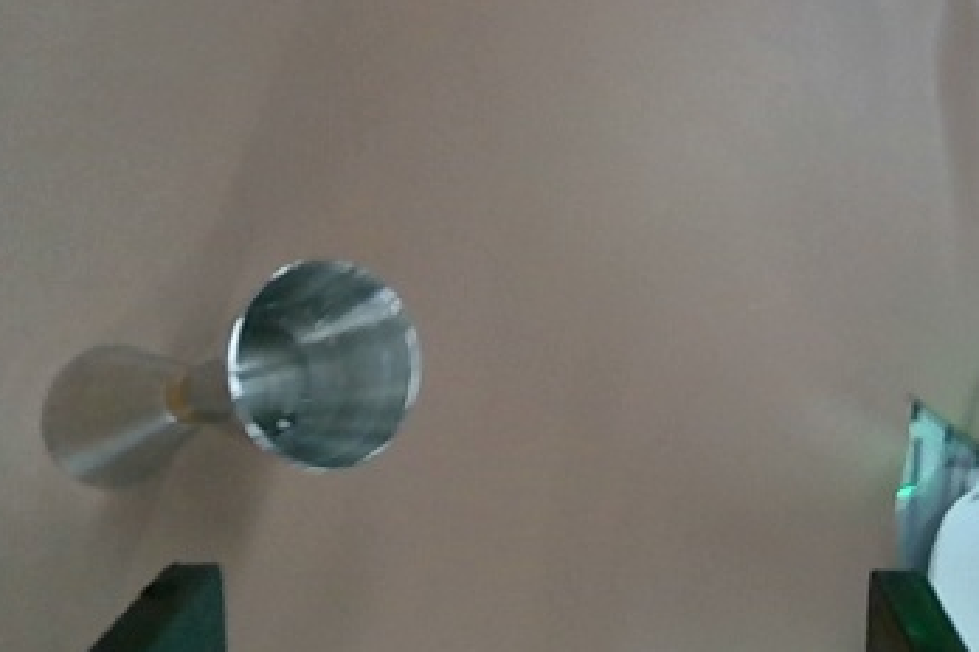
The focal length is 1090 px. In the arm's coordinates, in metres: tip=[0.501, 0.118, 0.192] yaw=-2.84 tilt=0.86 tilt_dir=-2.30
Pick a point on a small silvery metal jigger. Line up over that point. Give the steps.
Small silvery metal jigger: at (288, 372)
Where the gripper would land: (75, 565)
Error right in the picture ≈ 0.013 m
Error up in the picture ≈ 0.045 m
Picture right, in the arm's axes = (cos(yaw), sin(yaw)) = (cos(-2.84), sin(-2.84)) = (-0.955, -0.297)
Picture up, in the arm's axes = (-sin(yaw), cos(yaw)) = (0.297, -0.955)
Move = error right · picture right + error up · picture up = 0.013 · (-0.955, -0.297) + 0.045 · (0.297, -0.955) = (0.001, -0.047) m
Goal = tip + move = (0.501, 0.118) + (0.001, -0.047) = (0.502, 0.071) m
Length of the move = √(0.001² + (-0.047)²) = 0.047 m
Lined up already (within 0.02 m)? 0.047 ≥ 0.02, so no
